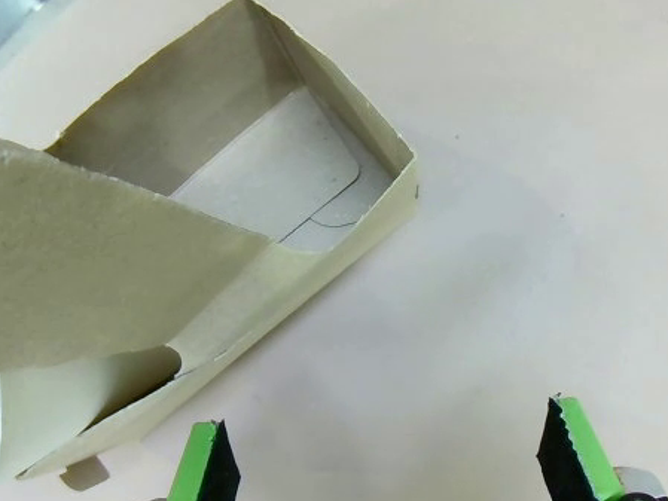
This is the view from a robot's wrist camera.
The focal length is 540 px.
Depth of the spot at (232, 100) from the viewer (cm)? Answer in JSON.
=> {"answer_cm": 23.2}
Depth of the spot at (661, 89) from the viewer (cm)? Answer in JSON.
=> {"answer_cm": 22.4}
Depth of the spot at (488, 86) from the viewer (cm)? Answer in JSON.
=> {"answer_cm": 24.1}
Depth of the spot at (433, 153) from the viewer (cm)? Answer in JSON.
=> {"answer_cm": 24.2}
